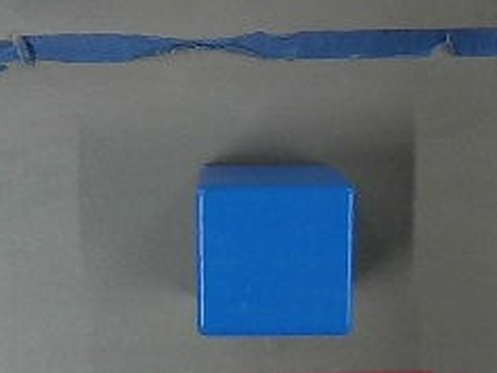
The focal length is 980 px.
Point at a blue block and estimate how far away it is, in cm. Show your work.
Pixel: (273, 223)
Edge pixels: (275, 166), (275, 334)
Size in pixels = 334 - 166 = 168 px
Actual size ≈ 5.6 cm
Depth = focal length * actual size / size in pixels = 980 * 5.6 / 168 = 32.7 cm
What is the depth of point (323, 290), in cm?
30.6
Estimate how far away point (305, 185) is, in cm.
30.6
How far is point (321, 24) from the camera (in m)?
0.342
